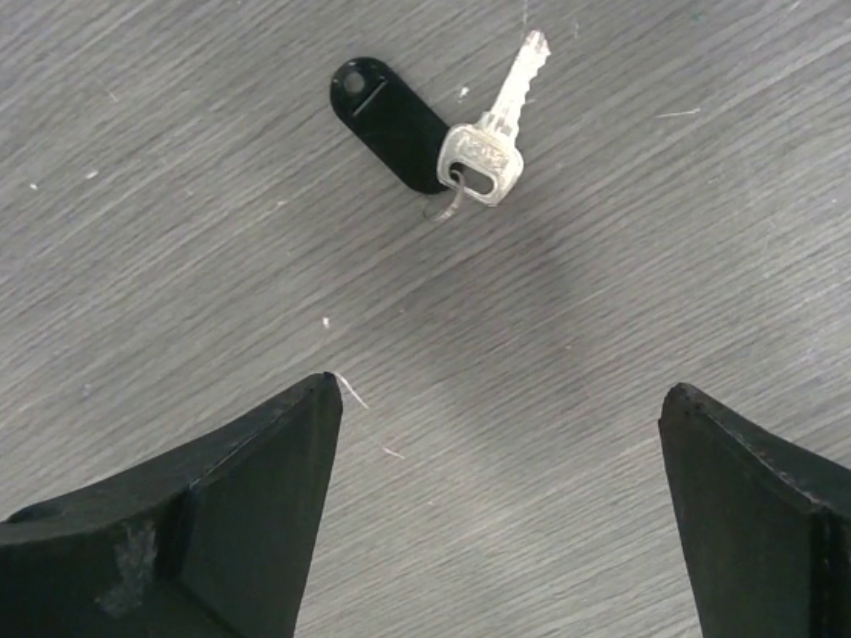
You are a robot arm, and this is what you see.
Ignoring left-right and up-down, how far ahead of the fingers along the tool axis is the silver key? The axial distance from the jaws to the silver key is 8.8 cm.
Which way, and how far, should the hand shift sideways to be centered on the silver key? The off-center distance of the silver key from the gripper centerline is 0.6 cm left.
